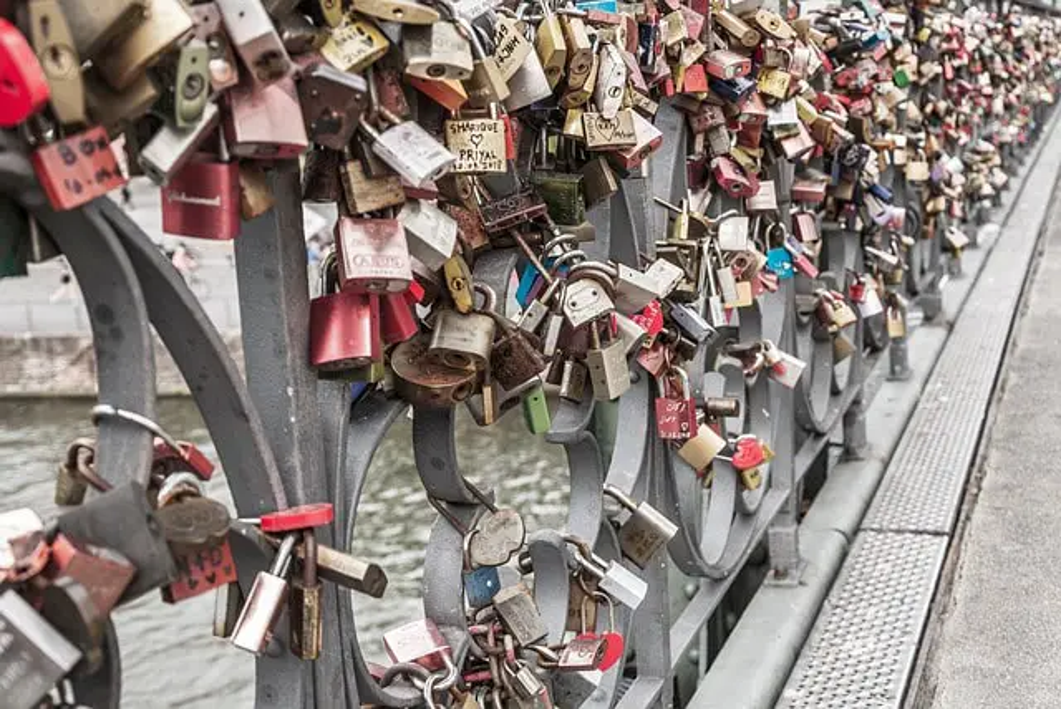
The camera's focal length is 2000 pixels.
The silver padlock at <264, 602> sits 1.077m from the camera.
Looking through the camera, the round padlock at <299, 517> is about 1.111m away.
Relative to the camera, the padlock at <342, 325> sits at a depth of 1.138m.
